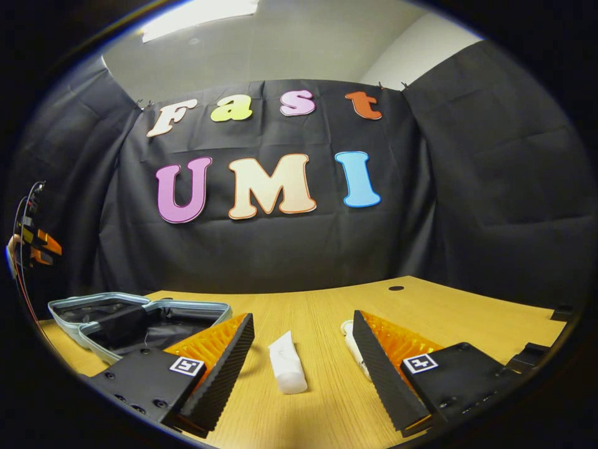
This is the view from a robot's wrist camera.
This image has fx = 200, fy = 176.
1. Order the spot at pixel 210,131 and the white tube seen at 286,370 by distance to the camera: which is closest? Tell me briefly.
The white tube seen at 286,370 is the nearer one.
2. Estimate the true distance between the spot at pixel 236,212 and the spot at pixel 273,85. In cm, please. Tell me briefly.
approx 103.4 centimetres
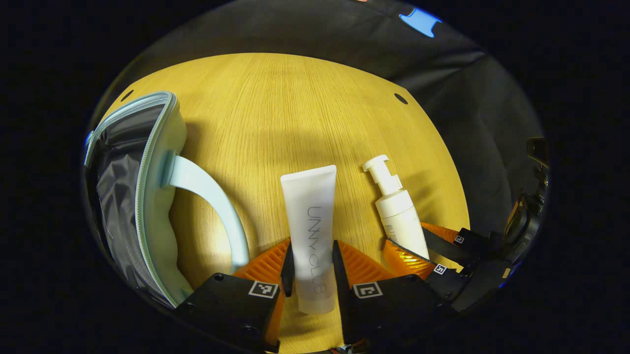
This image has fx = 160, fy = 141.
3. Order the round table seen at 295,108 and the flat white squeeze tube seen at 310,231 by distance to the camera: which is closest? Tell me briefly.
The flat white squeeze tube is the nearer one.
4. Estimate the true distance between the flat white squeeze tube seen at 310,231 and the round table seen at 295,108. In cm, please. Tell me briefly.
approx 19.8 centimetres
